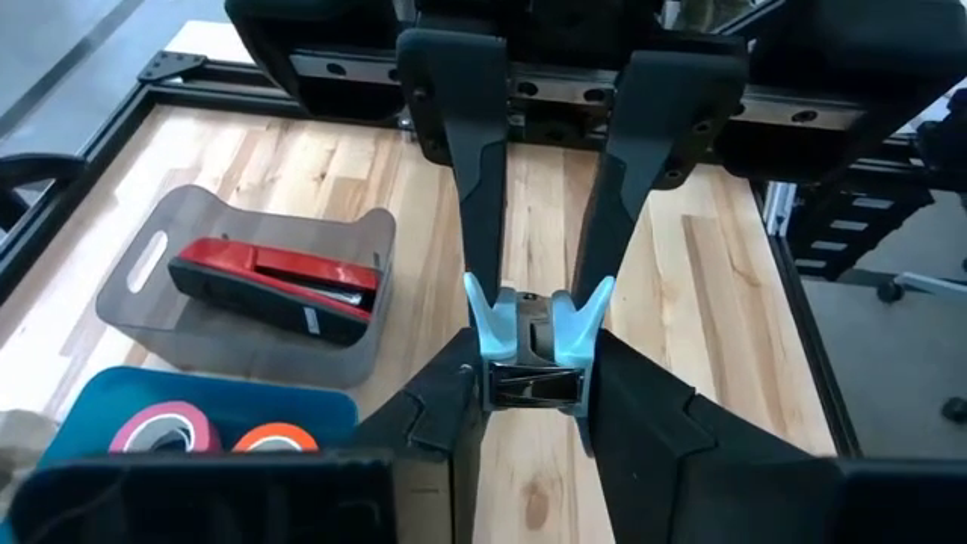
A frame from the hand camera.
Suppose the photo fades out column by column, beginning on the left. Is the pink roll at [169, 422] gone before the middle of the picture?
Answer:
yes
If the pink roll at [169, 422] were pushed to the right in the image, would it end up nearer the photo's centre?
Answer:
yes
